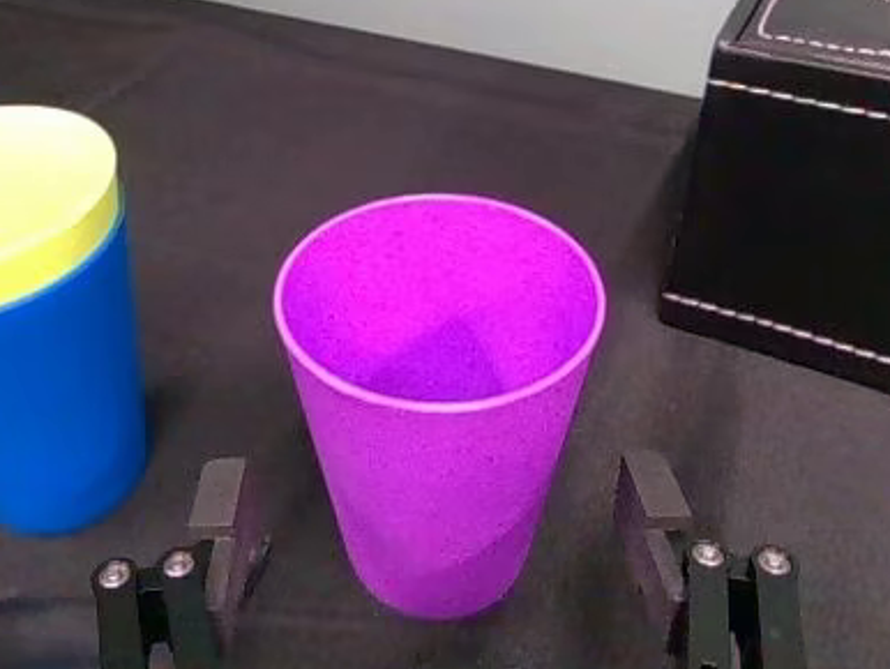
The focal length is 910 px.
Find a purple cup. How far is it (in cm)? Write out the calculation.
Location: (436, 317)
Edge pixels: (353, 565), (474, 197)
Span in the image = sqrt((474 - 353)^2 + (565 - 197)^2) = 387 px
Physical span: about 8.8 cm
Depth = focal length * physical span / span in the image = 910 * 8.8 / 387 = 20.7 cm
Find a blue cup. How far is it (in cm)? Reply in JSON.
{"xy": [26, 386], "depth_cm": 19.0}
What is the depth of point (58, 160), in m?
0.217
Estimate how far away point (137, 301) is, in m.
0.300
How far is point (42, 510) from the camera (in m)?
0.220
